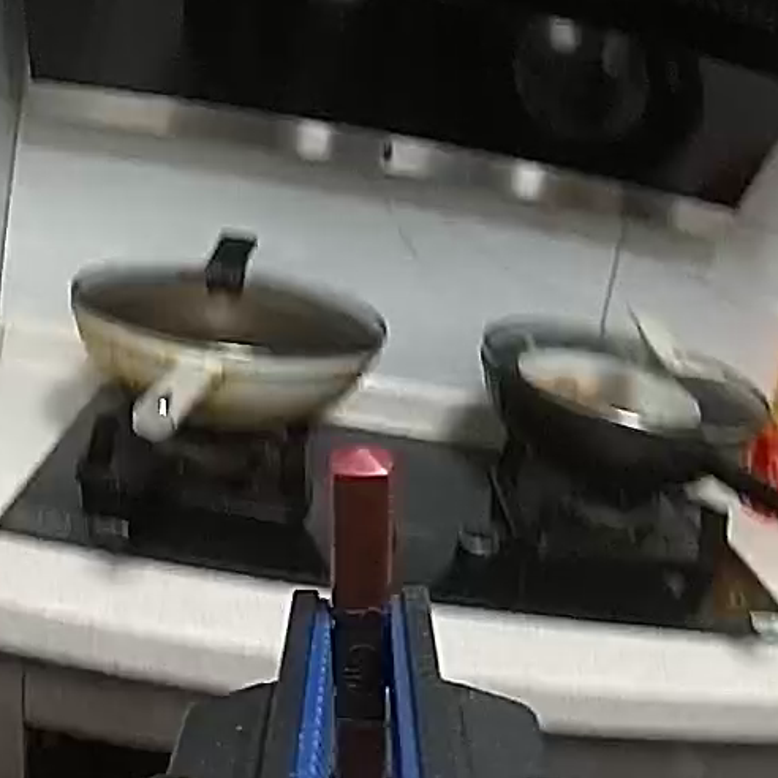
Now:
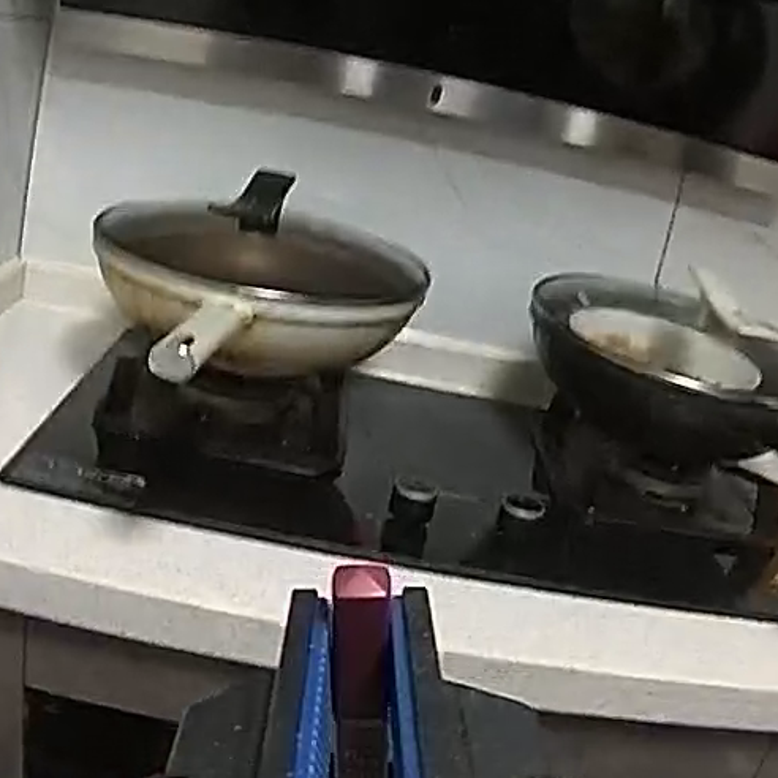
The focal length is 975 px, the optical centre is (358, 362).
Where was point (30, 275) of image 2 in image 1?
[9, 337]
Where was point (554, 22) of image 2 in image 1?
[498, 81]
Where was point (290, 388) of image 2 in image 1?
[259, 439]
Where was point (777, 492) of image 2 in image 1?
[719, 518]
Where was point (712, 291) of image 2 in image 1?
[651, 333]
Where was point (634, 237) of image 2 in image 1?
[580, 282]
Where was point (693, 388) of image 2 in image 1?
[635, 425]
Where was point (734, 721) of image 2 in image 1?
[684, 730]
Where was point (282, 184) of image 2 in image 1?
[245, 245]
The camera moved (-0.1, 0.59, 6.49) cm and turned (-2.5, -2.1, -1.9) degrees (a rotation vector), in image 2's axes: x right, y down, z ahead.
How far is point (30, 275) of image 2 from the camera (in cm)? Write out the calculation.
Match in image 1: (9, 337)
Lens distortion: too large to triangulate
Depth by eye ≈ 117.9 cm
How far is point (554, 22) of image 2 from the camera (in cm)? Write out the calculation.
Match in image 1: (498, 81)
Lens distortion: too large to triangulate
Depth by eye ≈ 97.5 cm
